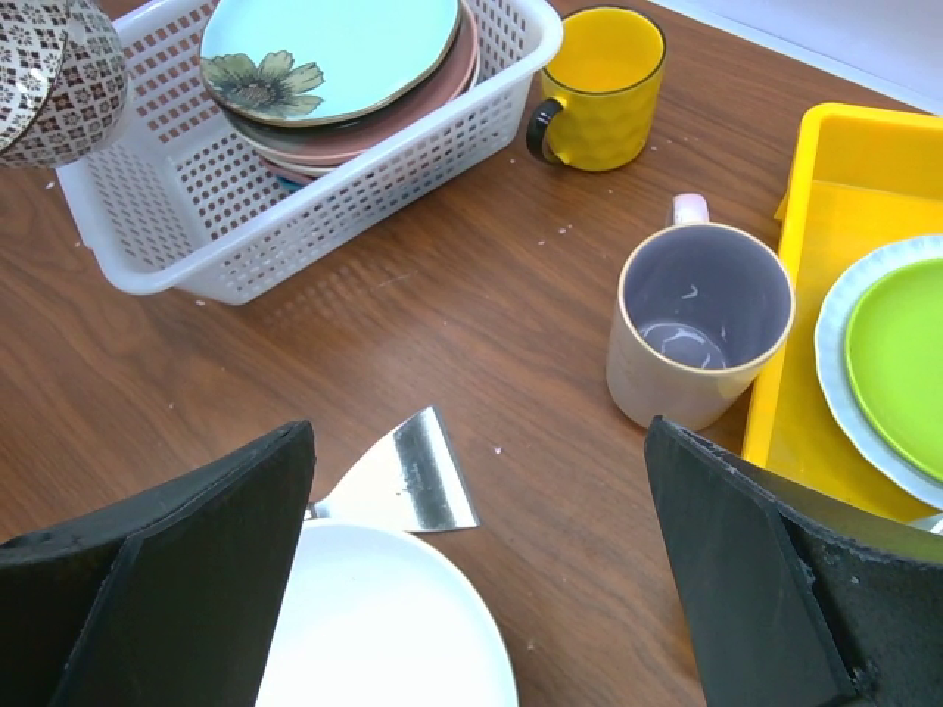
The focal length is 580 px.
Relative to the gripper in the camera image, which side does the purple-lined cream mug leave unoccupied, left or right?
Left.
Laying a cloth over one half of the frame, left or right, which half leaves the lime-green plate at <895, 323> uncovered?
Left.
From the camera's view, if a tape measure were pulled out from the purple-lined cream mug to reach the gripper, which way would it extend, right or left?
Left.
